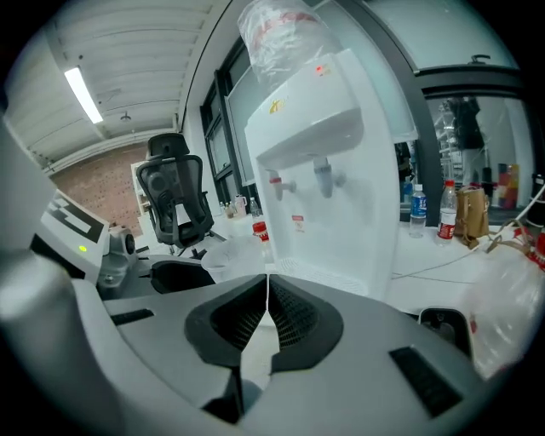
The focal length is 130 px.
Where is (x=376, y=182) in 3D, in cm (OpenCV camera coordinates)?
(13.3, -4.0, 13.4)

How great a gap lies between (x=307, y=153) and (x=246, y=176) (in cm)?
140.2

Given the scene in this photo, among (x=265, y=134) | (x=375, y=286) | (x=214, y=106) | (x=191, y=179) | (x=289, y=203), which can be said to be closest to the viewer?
(x=375, y=286)

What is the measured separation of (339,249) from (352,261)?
1.32 inches

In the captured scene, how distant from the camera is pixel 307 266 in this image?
11.71 inches

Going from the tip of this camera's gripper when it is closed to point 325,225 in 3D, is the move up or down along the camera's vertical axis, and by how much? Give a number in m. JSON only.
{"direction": "up", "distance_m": 0.031}

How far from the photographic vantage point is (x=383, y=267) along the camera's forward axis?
0.145 metres

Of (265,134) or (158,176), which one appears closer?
(265,134)

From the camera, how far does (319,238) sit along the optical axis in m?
0.257

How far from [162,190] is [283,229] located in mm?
1000

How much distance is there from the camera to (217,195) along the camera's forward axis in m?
2.262

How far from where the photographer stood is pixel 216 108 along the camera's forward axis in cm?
169.1

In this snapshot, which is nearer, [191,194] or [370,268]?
[370,268]

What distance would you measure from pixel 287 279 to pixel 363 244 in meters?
0.163

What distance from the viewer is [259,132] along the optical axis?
25.3 centimetres

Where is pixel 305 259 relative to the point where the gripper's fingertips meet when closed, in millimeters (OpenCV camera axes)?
(90, 60, 199)

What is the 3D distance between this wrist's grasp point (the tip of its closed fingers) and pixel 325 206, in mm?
175

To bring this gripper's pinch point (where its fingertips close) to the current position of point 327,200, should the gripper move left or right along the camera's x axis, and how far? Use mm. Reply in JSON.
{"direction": "right", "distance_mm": 107}

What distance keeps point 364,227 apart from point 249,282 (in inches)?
7.28

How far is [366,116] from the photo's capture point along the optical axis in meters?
0.110

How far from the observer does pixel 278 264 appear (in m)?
0.364

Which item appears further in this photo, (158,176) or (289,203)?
(158,176)

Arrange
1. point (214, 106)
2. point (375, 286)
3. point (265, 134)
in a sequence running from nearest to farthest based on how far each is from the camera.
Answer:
point (375, 286) < point (265, 134) < point (214, 106)

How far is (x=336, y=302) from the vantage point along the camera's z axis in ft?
0.198

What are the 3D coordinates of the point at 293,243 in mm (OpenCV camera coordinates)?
(55, 78, 327)

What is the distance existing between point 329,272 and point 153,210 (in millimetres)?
1191

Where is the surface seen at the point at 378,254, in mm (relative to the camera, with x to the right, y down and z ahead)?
(152, 57, 148)
